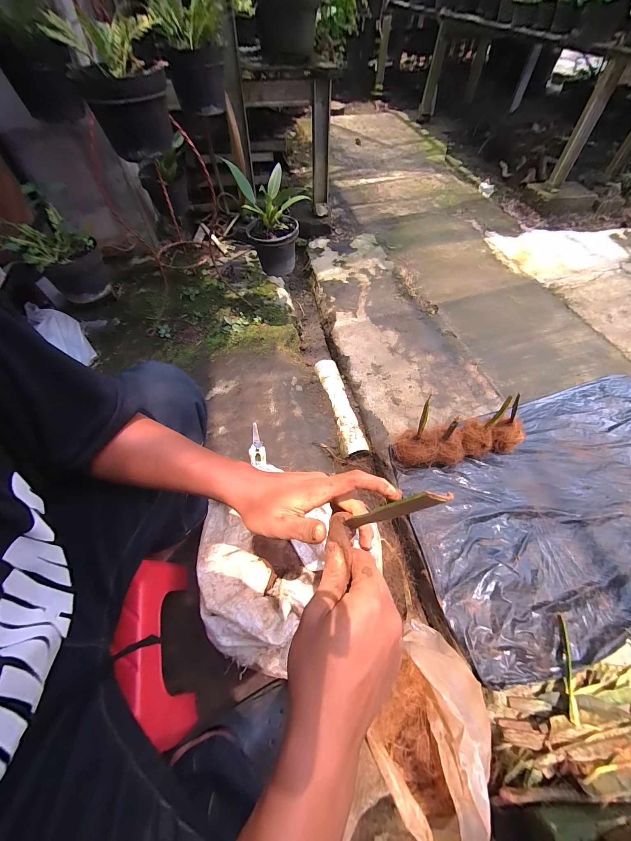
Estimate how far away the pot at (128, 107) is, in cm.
63.1
